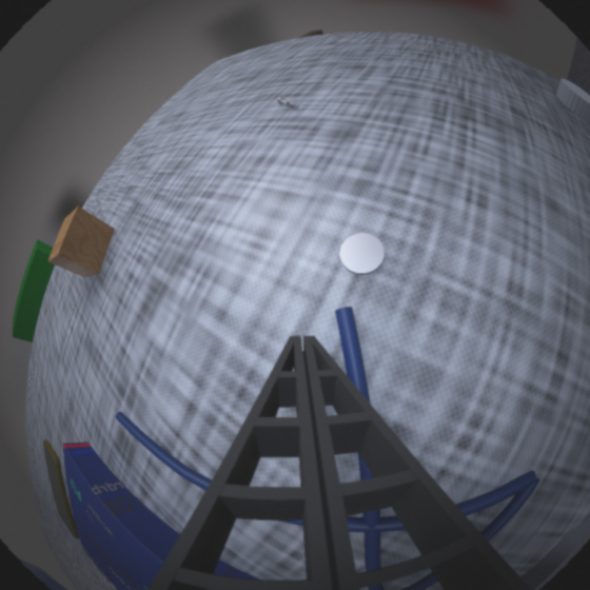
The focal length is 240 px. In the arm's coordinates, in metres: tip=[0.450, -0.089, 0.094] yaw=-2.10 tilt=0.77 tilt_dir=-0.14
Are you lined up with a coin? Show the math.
Coin: at (361, 254)
Spot straight below the gripper: (307, 349)
Offset right in the image ≈ 0.024 m
Offset up in the image ≈ 0.035 m
Image right, in the arm's axes = (cos(yaw), sin(yaw)) = (cos(-2.10), sin(-2.10)) = (-0.505, -0.863)
Image up, in the arm's axes = (-sin(yaw), cos(yaw)) = (0.863, -0.505)
Move = offset right × image right + offset up × image up = 0.024 × (-0.505, -0.863) + 0.035 × (0.863, -0.505) = (0.018, -0.038) m
Target = tip + move = (0.450, -0.089) + (0.018, -0.038) = (0.468, -0.127) m
Distance to move = √(0.018² + (-0.038)²) = 0.042 m
Lined up (within 0.02 m)? 0.042 ≥ 0.02, so no
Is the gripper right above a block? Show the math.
Block: at (81, 243)
Spot straight below the gripper: (307, 349)
Offset right in the image ≈ -0.189 m
Offset up in the image ≈ 0.084 m
Image right, in the arm's axes = (cos(yaw), sin(yaw)) = (cos(-2.10), sin(-2.10)) = (-0.505, -0.863)
Image up, in the arm's axes = (-sin(yaw), cos(yaw)) = (0.863, -0.505)
Move = offset right × image right + offset up × image up = -0.189 × (-0.505, -0.863) + 0.084 × (0.863, -0.505) = (0.168, 0.121) m
Target = tip + move = (0.450, -0.089) + (0.168, 0.121) = (0.618, 0.032) m
Distance to move = √(0.168² + 0.121²) = 0.207 m
Lined up (within 0.02 m)? 0.207 ≥ 0.02, so no
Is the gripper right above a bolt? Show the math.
Bolt: at (283, 102)
Spot straight below the gripper: (307, 349)
Offset right in the image ≈ -0.008 m
Offset up in the image ≈ 0.177 m
Image right, in the arm's axes = (cos(yaw), sin(yaw)) = (cos(-2.10), sin(-2.10)) = (-0.505, -0.863)
Image up, in the arm's axes = (-sin(yaw), cos(yaw)) = (0.863, -0.505)
Move = offset right × image right + offset up × image up = -0.008 × (-0.505, -0.863) + 0.177 × (0.863, -0.505) = (0.157, -0.082) m
Target = tip + move = (0.450, -0.089) + (0.157, -0.082) = (0.607, -0.171) m
Distance to move = √(0.157² + (-0.082)²) = 0.177 m
Lined up (within 0.02 m)? 0.177 ≥ 0.02, so no
